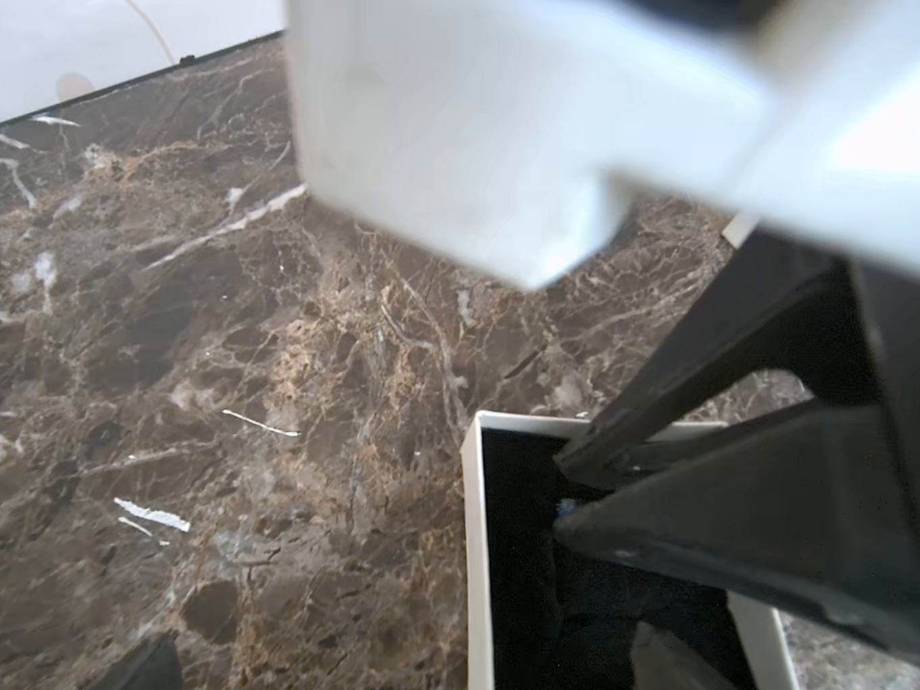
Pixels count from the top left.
<question>In the robot's wrist image, does the tool tip move up or down to aim at the white box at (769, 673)?</question>
<answer>Down.</answer>
<question>is the white box left of the jaws</question>
<answer>No.</answer>
<question>How much does the wrist need to advance for the fingertips to be even with the white box?</question>
<answer>Approx. 0.006 m.</answer>
